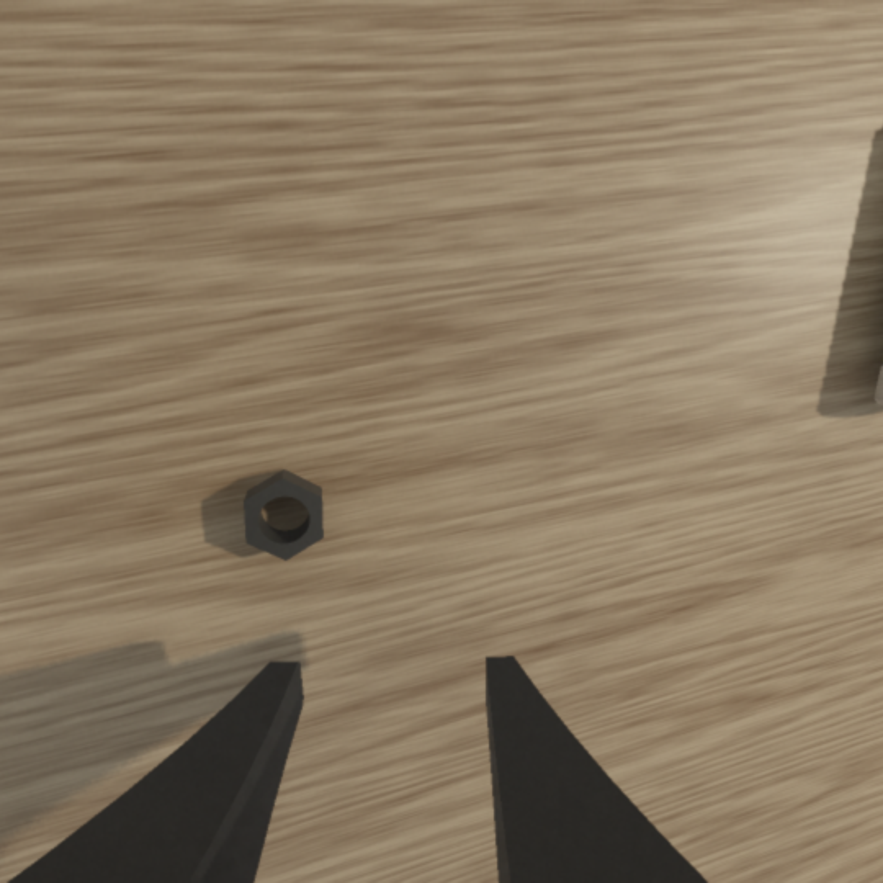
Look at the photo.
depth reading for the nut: 11 cm.
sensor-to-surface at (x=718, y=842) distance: 15 cm.
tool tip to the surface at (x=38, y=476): 7 cm.
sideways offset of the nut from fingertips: Left by 2 cm.
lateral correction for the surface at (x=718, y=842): Right.
